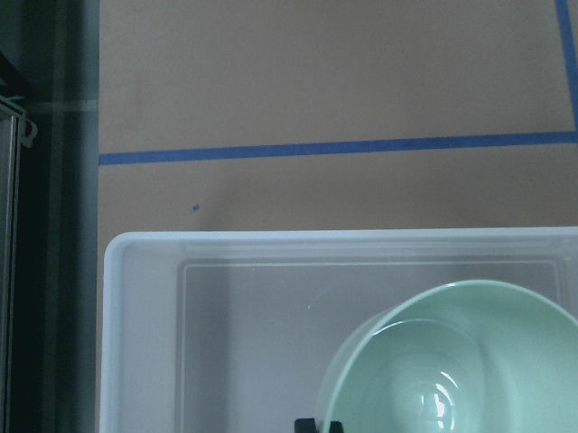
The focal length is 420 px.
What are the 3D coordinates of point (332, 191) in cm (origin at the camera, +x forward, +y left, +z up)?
(34.2, -3.5, 2.2)

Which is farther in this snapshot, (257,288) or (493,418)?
(257,288)

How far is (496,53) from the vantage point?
1.159ft

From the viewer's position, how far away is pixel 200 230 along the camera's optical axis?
1.120ft

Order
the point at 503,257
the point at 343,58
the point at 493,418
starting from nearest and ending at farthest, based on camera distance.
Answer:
the point at 493,418 → the point at 503,257 → the point at 343,58

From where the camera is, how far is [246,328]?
1.078ft

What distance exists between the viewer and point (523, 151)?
341mm

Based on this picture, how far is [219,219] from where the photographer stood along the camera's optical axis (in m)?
0.342

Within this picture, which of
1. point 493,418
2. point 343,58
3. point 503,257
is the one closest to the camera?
point 493,418

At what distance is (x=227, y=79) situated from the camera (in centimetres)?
35.8

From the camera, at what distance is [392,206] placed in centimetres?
33.9

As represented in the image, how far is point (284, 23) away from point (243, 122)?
9.5 cm

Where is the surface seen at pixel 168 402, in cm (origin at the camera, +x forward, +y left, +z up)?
(32.2, 9.3, -14.1)

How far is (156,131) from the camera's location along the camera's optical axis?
0.354 meters

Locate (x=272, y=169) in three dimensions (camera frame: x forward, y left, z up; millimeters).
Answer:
(346, 14, 41)

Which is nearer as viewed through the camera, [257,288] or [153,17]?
[257,288]

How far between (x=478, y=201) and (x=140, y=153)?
0.280 meters

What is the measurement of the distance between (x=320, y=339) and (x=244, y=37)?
0.261m

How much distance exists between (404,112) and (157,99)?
0.208m

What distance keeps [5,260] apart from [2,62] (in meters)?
0.545

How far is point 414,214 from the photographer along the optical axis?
338 millimetres

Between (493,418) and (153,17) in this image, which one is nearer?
(493,418)

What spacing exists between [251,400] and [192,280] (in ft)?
0.335
